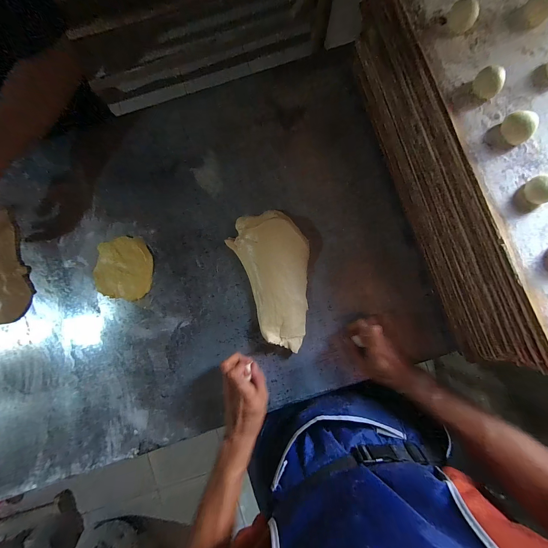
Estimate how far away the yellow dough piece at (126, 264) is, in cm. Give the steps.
Opposite edges: (126, 236), (126, 300)
True span ≈ 12.0 cm
Apparent span = 300 − 236 = 64 px
Focal length ≈ 240 px
Distance from the camera = focal length × true span / apparent span = 240 × 12.0 / 64 = 45.0 cm
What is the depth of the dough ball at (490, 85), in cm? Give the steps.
Opposite edges: (488, 65), (488, 100)
True span ≈ 4.2 cm
Apparent span = 100 − 65 = 35 px
Distance from the camera = focal length × true span / apparent span = 240 × 4.2 / 35 = 28.8 cm
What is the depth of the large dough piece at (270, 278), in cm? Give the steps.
Opposite edges: (244, 216), (297, 352)
True span ≈ 26.3 cm
Apparent span = √((297 − 244)² + (352 − 216)²) = 146 px
Distance from the camera = focal length × true span / apparent span = 240 × 26.3 / 146 = 43.2 cm
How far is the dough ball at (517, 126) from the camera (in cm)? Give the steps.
Opposite edges: (500, 126), (538, 126)
True span ≈ 4.6 cm
Apparent span = 538 − 500 = 38 px
Distance from the camera = focal length × true span / apparent span = 240 × 4.6 / 38 = 29.1 cm
